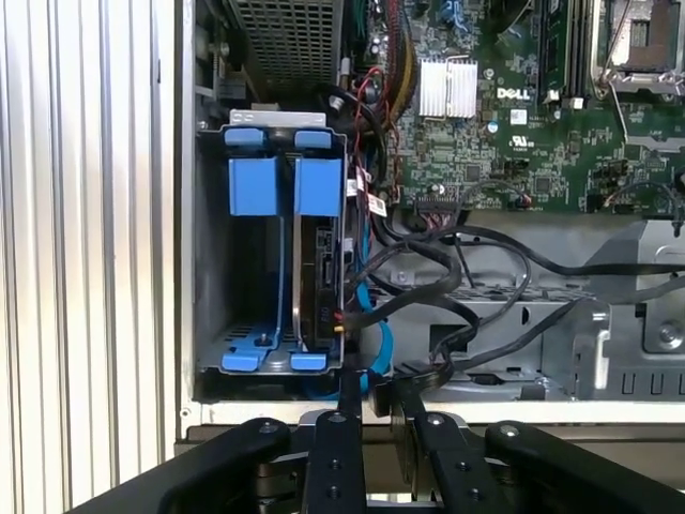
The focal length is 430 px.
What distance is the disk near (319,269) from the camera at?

Somewhere near 8.1 inches.

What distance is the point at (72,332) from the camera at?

13.5 inches, roughly.

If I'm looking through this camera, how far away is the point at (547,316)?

10.4 inches or so.

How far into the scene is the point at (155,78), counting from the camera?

About 13.3 inches from the camera.

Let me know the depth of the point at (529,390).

About 8.3 inches from the camera.

